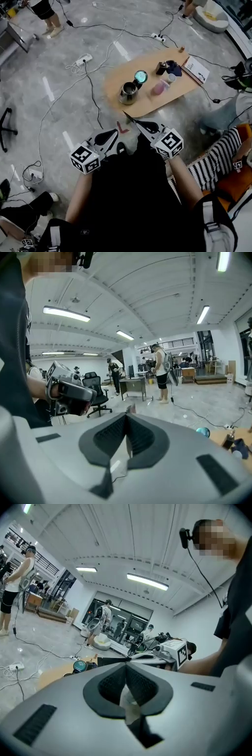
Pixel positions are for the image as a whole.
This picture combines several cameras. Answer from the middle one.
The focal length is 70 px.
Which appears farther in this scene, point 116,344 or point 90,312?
point 116,344

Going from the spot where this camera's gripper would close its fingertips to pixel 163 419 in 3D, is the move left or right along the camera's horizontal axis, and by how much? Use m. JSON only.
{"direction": "right", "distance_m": 0.763}

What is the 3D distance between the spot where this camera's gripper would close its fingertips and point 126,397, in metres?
2.782

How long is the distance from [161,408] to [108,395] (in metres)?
2.283

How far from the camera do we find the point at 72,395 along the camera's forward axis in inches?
5.69

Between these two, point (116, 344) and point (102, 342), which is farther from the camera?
point (116, 344)

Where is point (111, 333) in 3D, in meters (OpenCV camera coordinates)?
(-0.668, -2.031, 3.071)

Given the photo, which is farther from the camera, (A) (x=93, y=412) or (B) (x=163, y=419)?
(A) (x=93, y=412)

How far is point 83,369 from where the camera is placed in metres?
4.706

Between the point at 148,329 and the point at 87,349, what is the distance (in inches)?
138.66

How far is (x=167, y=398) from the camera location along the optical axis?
1.929 meters

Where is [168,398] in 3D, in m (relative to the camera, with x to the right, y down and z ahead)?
(1.358, 0.656, 2.135)

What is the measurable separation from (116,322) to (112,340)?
1.413 meters

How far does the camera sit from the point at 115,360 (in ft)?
18.717

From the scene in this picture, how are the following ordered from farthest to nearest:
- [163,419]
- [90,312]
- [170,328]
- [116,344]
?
[116,344], [170,328], [90,312], [163,419]

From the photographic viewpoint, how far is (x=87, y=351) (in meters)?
4.463

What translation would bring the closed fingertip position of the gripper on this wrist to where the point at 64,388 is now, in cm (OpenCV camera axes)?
(-14.0, -2.9, 3.8)

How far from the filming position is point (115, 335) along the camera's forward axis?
3276mm

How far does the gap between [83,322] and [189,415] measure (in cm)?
380.4

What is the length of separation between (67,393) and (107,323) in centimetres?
294.3

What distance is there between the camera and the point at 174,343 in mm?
5099

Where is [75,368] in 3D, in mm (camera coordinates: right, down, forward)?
(-2435, -439, 3201)

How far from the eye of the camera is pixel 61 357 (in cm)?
369.3

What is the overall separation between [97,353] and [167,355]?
4662 mm

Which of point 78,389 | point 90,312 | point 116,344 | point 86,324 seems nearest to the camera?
point 78,389

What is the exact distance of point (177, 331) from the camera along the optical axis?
2.991 metres

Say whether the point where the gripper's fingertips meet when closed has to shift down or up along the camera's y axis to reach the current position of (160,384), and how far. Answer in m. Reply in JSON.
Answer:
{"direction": "down", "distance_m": 0.111}
